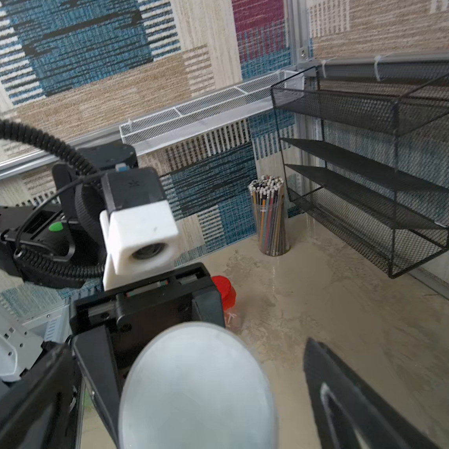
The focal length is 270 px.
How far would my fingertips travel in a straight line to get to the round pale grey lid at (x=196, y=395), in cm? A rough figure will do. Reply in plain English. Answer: The Euclidean distance from the gripper fingertips to the round pale grey lid at (x=196, y=395) is 1 cm.
